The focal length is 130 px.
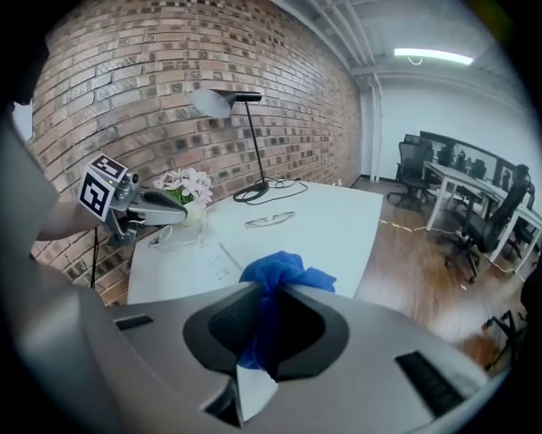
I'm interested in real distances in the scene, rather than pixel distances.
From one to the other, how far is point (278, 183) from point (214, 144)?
376 millimetres

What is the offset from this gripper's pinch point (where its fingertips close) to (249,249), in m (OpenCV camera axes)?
(-0.039, 0.024, 0.173)

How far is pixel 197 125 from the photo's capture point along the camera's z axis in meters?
0.42

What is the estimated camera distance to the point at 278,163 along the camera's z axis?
0.80 metres

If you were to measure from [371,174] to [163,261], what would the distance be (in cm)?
376.1

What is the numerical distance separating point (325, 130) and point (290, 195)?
113.1cm

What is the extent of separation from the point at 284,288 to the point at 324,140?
147.5cm

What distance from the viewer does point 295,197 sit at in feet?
1.60

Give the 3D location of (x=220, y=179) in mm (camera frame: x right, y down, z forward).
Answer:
(-234, -173, 574)

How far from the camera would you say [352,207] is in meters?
0.37

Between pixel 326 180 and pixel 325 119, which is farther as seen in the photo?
pixel 326 180

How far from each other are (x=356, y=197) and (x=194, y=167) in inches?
25.90

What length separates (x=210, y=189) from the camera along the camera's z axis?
0.55 meters

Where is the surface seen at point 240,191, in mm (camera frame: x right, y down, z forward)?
(-143, -117, 619)

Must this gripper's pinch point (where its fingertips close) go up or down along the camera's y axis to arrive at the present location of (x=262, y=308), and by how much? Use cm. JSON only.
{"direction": "down", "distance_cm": 3.0}

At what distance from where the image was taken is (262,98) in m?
0.58

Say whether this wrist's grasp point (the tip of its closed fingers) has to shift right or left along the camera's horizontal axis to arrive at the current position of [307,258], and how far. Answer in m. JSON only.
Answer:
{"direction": "right", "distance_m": 0.080}

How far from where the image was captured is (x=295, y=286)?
9.4 centimetres

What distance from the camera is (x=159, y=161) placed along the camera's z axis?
0.37 meters

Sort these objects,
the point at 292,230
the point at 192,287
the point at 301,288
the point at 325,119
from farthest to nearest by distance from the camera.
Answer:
1. the point at 325,119
2. the point at 292,230
3. the point at 192,287
4. the point at 301,288

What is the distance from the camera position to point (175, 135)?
37.9 centimetres

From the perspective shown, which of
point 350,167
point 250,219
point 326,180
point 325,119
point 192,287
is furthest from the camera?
point 350,167

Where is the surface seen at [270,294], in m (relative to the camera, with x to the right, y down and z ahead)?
(0.001, 0.068, 0.100)

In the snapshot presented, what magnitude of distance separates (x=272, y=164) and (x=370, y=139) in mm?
3198

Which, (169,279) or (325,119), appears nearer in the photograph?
(169,279)

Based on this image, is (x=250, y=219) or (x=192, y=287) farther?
(x=250, y=219)

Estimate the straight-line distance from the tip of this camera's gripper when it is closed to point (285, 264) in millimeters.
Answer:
23
